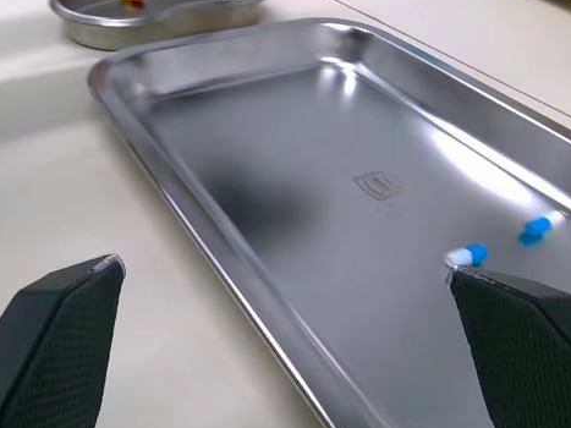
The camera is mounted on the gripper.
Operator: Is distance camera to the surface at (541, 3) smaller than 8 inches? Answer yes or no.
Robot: no
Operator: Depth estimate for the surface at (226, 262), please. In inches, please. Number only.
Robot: 6.6
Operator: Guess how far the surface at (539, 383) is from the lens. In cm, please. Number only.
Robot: 7.3
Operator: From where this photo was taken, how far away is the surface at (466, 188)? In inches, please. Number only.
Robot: 10.1
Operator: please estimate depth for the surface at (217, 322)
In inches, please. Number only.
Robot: 6.9
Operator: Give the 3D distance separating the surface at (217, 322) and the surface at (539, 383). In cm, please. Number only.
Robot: 12.1
